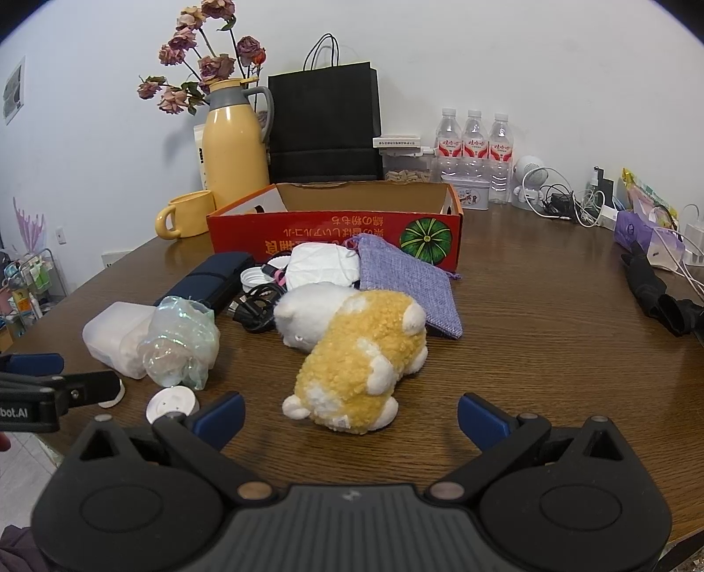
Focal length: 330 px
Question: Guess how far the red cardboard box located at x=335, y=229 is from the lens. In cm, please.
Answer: 37.1

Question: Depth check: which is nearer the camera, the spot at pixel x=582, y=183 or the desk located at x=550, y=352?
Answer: desk located at x=550, y=352

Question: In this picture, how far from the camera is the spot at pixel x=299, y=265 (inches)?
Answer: 13.1

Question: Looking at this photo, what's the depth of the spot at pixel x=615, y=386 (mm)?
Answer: 198

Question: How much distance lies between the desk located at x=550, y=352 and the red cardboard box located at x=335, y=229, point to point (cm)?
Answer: 26.5

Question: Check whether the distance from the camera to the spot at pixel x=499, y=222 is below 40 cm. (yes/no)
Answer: no

